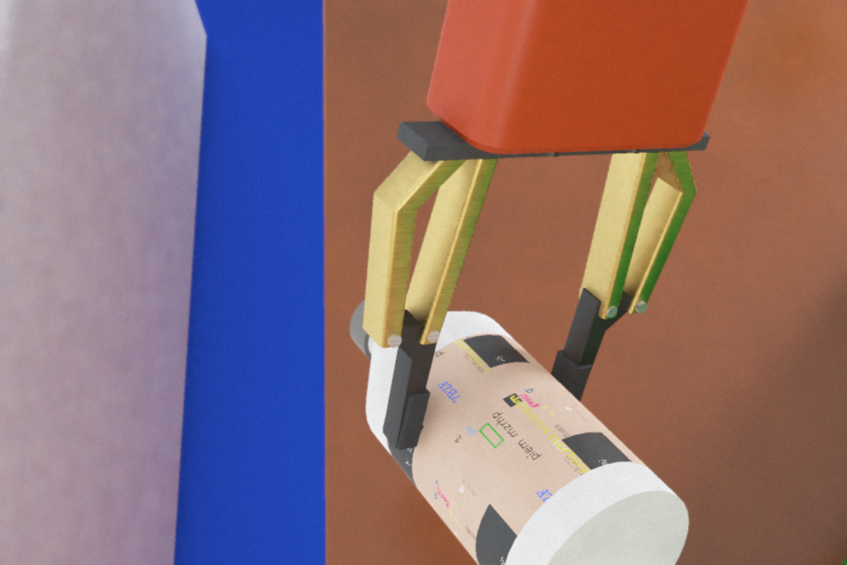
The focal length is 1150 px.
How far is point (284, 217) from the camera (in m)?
1.553
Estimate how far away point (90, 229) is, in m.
1.112
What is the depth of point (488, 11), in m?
0.327
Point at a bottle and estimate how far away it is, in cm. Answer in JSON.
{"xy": [522, 458], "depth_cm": 37.8}
